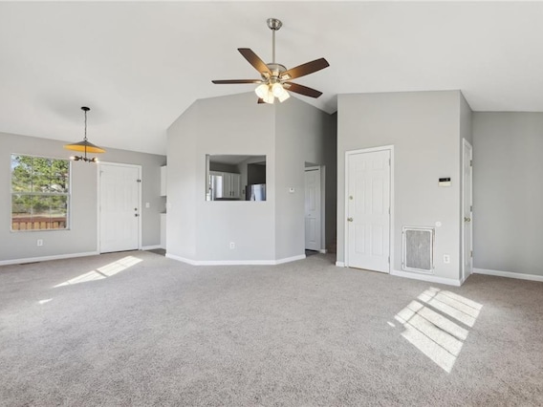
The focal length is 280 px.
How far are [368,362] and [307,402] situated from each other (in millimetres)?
633

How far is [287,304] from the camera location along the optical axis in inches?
128

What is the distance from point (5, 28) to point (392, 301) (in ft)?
17.5

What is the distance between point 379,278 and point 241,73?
12.4 ft

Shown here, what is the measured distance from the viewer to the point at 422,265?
4.21 m

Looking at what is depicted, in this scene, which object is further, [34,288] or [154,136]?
[154,136]

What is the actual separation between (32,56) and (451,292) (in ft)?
20.3

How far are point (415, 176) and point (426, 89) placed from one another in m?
1.29

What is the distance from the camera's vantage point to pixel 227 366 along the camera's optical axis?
2039 millimetres

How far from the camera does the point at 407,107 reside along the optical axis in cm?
434

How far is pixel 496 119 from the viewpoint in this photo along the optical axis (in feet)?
14.8

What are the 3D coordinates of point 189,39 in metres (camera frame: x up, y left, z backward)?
(2.02, 1.00, -3.57)

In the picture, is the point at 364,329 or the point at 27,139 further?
the point at 27,139

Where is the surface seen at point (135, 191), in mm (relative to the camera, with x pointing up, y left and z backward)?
(305, 3469, -7466)

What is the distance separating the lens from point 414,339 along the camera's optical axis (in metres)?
2.36

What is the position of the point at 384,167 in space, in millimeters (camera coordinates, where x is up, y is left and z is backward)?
(587, -1861, -4583)

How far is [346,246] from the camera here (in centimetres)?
505

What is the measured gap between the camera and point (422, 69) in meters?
3.63

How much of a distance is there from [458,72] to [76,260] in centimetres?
751

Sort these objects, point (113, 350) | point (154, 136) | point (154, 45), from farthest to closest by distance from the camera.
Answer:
point (154, 136)
point (154, 45)
point (113, 350)

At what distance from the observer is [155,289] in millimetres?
3914

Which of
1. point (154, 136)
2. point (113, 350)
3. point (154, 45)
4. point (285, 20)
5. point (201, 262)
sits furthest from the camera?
point (154, 136)
